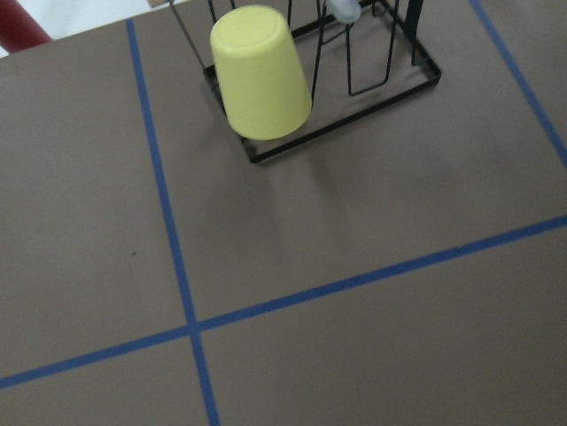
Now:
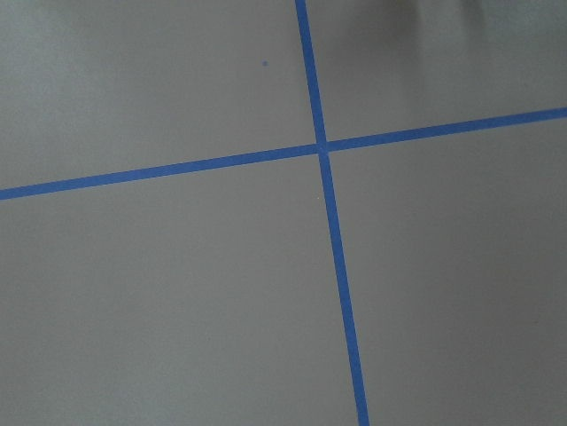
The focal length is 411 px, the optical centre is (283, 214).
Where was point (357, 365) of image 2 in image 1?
out of view
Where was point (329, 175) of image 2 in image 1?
[201, 356]
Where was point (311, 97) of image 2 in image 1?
[179, 279]
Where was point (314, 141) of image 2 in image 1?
[184, 323]
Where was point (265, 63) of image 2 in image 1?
[135, 253]
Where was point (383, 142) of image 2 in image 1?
[251, 314]
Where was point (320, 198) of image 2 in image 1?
[194, 382]
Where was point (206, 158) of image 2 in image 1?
[83, 354]
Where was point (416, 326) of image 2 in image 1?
out of view
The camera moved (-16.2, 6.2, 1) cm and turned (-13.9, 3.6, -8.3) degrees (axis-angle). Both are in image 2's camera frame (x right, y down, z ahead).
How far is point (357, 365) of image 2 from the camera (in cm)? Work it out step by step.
Match in image 1: out of view, so can't triangulate
Depth ≈ 39.5 cm
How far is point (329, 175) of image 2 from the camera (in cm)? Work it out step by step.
Match in image 1: (201, 356)
Lens distortion: small
With the camera's turn undone = (201, 356) rotated by (13.9, -3.6, 8.3) degrees = (166, 238)
Disparity in x = 166 - 329 = -163 px
Pixels from centre = 166 - 283 = -117 px
Depth = (focal length · move right - pixels from centre · move ahead) / disparity = (411 · (-16.2) - (-117) · 1) / (-163) = (-6658.2 - (-117)) / (-163) = -6541.2 / (-163) = 40.1 cm
